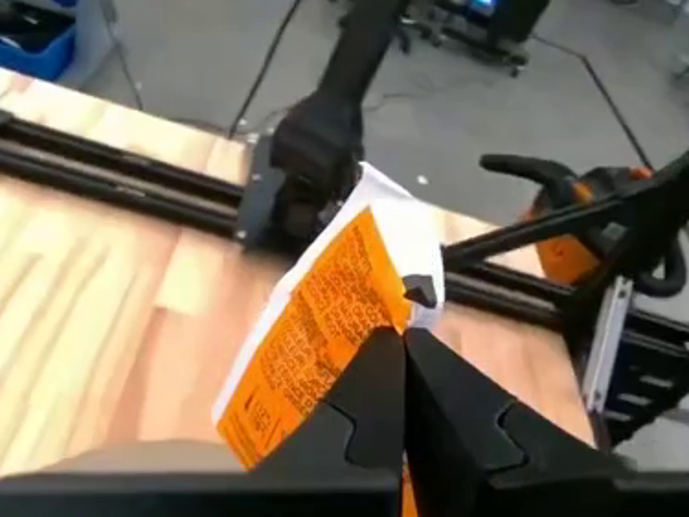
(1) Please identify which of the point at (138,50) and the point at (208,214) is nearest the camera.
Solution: point at (208,214)
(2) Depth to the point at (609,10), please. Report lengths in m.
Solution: 5.530
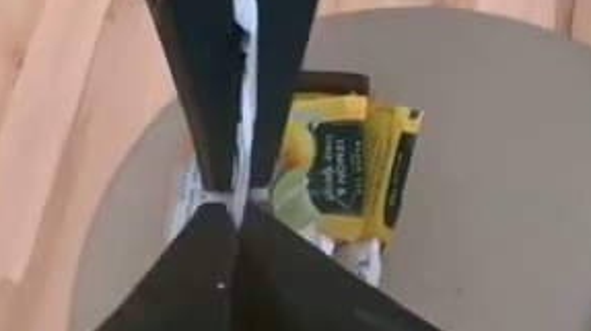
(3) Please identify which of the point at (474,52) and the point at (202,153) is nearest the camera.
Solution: point at (202,153)
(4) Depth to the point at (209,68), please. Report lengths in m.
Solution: 0.109
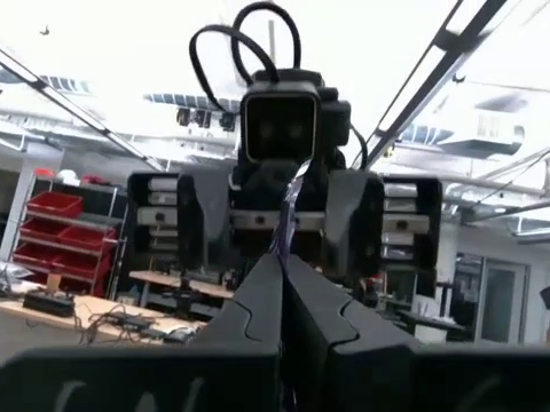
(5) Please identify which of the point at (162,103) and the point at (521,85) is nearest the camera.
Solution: point at (521,85)
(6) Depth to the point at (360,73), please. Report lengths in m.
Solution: 3.162
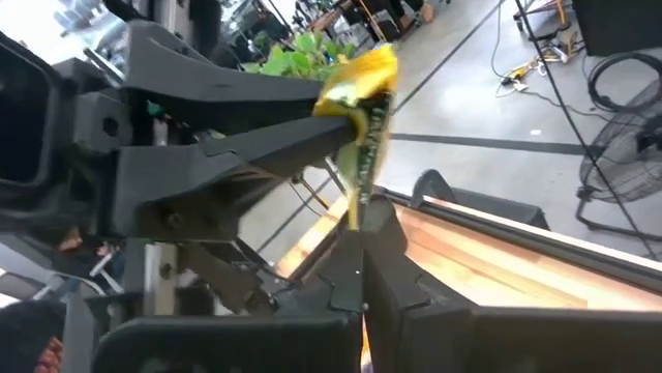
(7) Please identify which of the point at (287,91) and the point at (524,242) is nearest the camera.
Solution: point at (287,91)
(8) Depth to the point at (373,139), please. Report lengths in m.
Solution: 0.114
